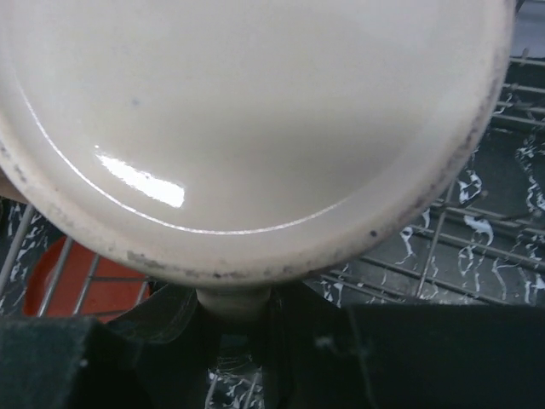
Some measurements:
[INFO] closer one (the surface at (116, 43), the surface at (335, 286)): surface at (116, 43)
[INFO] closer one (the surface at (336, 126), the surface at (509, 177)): surface at (336, 126)
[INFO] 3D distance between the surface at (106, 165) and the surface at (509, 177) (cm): 39
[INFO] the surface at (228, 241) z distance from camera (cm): 7
